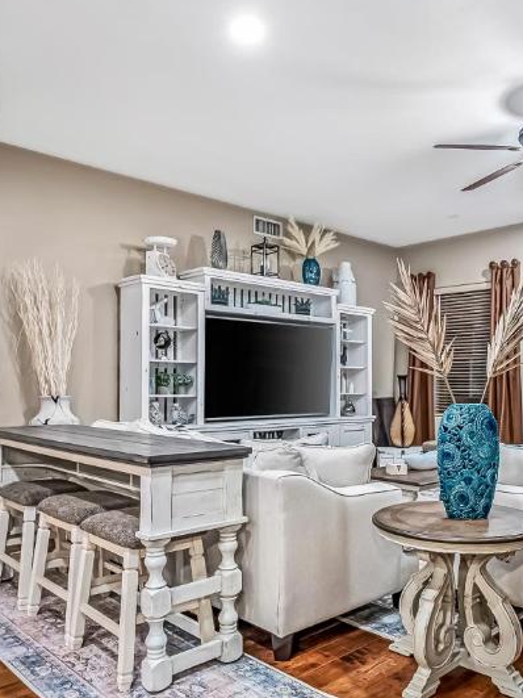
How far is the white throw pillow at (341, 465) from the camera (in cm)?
270.9
